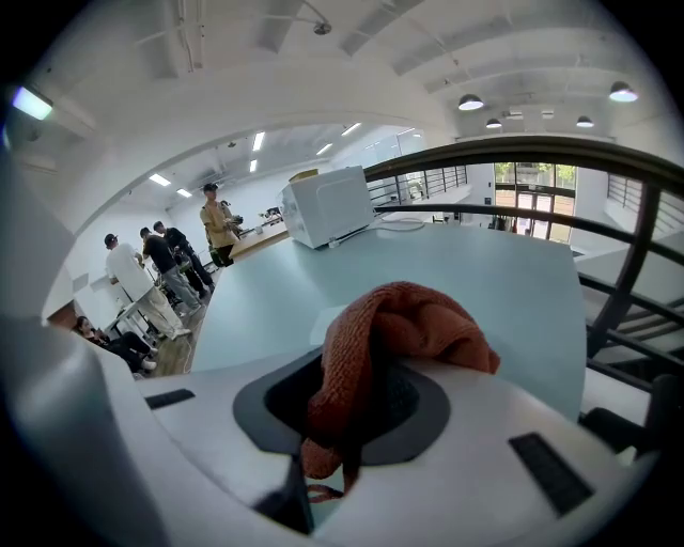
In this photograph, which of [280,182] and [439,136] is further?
[280,182]

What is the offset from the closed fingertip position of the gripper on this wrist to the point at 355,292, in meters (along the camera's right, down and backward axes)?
(0.026, -0.009, -0.215)

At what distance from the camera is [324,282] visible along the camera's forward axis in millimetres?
389

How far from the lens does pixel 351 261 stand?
45.4 cm

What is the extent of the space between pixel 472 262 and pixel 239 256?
152.1 cm

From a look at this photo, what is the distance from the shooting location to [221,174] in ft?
13.86

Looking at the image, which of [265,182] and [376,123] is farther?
[265,182]

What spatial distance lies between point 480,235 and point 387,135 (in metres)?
5.78

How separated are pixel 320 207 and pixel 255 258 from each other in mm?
503

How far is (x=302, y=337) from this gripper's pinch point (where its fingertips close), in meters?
0.17

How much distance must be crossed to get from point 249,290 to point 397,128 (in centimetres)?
595.8

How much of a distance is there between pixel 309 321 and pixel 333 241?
0.37 meters

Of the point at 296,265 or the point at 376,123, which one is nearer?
the point at 296,265

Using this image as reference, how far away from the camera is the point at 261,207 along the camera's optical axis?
5.03m

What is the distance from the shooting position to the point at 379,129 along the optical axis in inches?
166.36

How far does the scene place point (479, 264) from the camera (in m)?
0.28

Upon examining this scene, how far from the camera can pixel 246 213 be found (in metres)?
4.87

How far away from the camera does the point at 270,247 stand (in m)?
0.93

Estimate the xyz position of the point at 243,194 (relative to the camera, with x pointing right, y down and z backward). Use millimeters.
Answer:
(-3529, -2588, -4750)

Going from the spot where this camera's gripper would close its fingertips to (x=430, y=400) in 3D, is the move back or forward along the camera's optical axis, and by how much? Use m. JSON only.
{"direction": "back", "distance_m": 0.058}

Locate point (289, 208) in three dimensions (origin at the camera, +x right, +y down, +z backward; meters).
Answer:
(-0.235, -0.254, -0.630)

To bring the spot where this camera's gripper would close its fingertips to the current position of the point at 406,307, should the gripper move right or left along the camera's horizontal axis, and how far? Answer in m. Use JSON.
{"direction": "right", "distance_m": 0.043}

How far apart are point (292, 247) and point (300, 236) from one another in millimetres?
128

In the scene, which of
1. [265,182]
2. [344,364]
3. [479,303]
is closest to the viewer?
[344,364]

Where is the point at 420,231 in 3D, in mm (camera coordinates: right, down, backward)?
(251, -131, -511)

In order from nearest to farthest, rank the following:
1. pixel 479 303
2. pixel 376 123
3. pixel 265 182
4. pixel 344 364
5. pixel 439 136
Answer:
pixel 344 364
pixel 479 303
pixel 376 123
pixel 439 136
pixel 265 182

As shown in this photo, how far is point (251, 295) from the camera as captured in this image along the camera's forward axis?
0.43m
